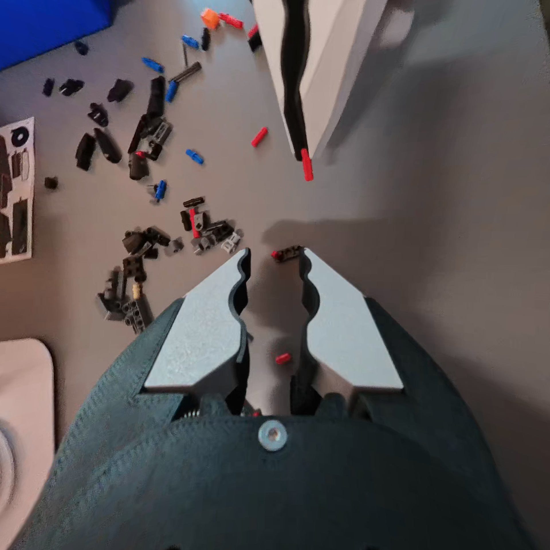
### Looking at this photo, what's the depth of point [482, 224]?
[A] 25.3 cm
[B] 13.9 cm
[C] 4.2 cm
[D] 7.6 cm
[B] 13.9 cm

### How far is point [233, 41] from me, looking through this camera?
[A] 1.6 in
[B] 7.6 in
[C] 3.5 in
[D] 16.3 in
[B] 7.6 in

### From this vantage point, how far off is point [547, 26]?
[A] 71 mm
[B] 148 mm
[B] 148 mm

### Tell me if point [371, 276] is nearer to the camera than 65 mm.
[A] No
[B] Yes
[A] No

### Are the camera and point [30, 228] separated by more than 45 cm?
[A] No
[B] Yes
[A] No

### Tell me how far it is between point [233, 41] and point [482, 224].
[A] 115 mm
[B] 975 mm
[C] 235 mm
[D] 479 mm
[C] 235 mm

